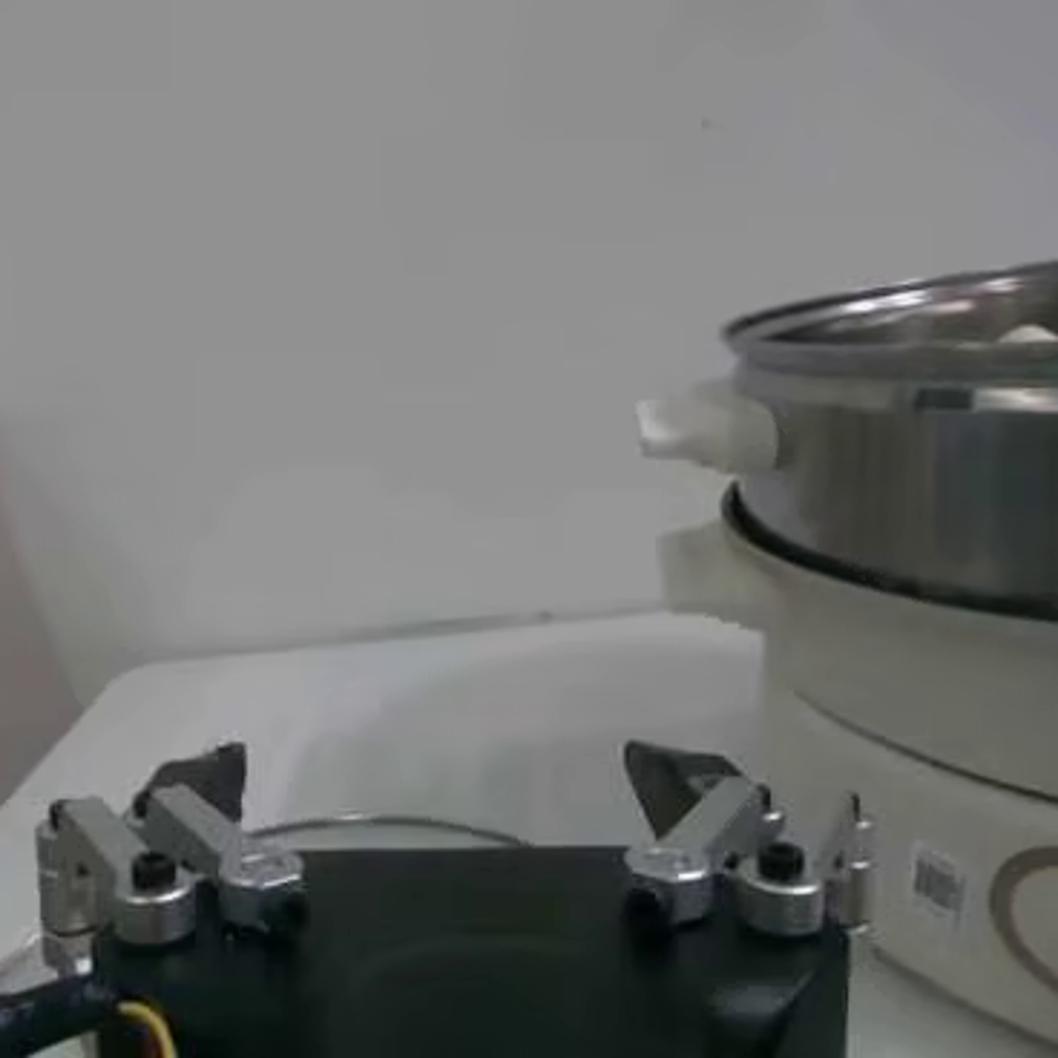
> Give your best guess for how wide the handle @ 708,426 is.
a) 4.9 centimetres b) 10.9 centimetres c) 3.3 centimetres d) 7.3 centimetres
a
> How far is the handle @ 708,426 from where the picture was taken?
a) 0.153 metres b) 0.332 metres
b
